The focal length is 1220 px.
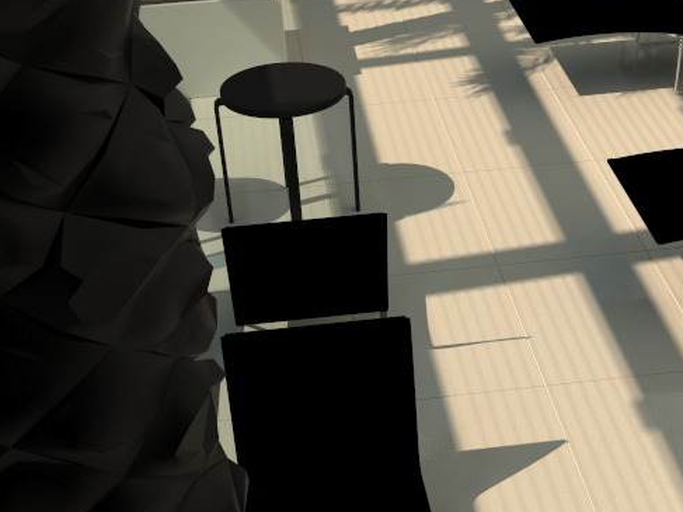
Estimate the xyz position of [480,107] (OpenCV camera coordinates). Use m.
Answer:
(0.93, -0.98, 8.45)

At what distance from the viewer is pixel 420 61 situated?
922cm

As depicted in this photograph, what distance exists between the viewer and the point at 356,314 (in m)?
6.29

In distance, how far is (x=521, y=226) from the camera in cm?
700

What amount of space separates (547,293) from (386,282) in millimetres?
1142

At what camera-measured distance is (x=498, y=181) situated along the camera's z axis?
7.49 meters

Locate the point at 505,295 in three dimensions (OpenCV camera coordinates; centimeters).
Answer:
(85, 20, 637)

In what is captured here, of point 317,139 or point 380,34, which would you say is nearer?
point 317,139

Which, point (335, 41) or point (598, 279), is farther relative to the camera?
point (335, 41)

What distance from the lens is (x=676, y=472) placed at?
5.05 metres

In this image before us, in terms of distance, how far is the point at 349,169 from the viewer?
7.76 meters

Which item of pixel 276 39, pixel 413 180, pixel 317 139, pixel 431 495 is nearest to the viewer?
pixel 431 495

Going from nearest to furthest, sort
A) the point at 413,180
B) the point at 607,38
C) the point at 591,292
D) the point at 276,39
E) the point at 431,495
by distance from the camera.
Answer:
the point at 431,495
the point at 591,292
the point at 413,180
the point at 276,39
the point at 607,38

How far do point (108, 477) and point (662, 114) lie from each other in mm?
8011

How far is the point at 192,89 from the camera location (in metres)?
8.82

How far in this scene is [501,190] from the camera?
7.40 m

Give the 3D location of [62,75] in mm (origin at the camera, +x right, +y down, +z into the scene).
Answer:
(-107, -68, 499)

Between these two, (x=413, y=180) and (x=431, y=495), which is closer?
(x=431, y=495)

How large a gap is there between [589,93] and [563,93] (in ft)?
0.59

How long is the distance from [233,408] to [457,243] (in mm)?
2556

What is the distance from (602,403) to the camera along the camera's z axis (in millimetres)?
5506

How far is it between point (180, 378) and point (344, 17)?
9.68 meters

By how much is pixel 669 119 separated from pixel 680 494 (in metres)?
3.76
